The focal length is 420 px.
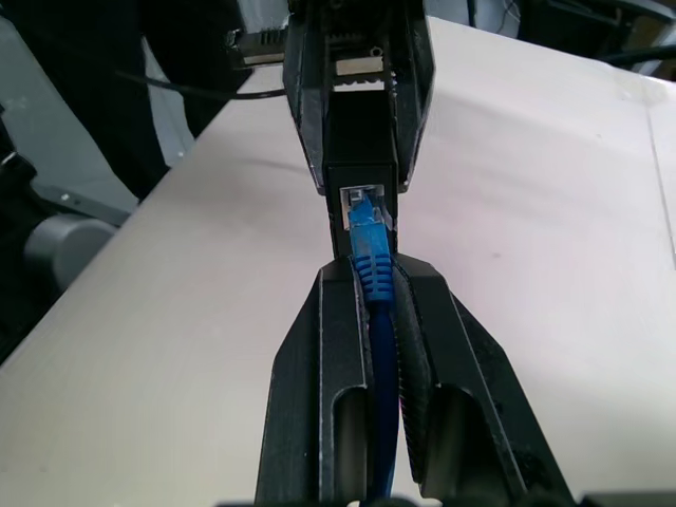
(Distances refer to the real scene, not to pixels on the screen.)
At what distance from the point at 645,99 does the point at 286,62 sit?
50.2 cm

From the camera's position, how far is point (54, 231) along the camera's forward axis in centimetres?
37.0

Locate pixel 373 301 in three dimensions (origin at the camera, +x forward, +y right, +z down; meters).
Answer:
(0.085, 0.008, 0.010)

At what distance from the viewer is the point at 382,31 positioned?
0.13m

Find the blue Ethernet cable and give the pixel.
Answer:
[372,265]

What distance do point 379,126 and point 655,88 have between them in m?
0.52

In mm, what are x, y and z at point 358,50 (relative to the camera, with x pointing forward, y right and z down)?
(132, 8, -65)

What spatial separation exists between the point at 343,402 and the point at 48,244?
0.39 m

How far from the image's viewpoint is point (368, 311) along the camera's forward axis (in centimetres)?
8.3

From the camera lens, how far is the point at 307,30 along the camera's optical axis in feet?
0.42

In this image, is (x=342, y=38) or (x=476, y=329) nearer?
(x=476, y=329)

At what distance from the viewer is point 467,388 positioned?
0.06 meters

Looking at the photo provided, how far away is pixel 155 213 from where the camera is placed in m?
0.28

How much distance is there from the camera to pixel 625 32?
997 mm

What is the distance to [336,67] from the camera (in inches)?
5.21

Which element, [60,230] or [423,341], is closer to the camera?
[423,341]

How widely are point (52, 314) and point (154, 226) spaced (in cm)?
7.9

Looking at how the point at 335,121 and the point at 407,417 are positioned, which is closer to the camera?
the point at 407,417
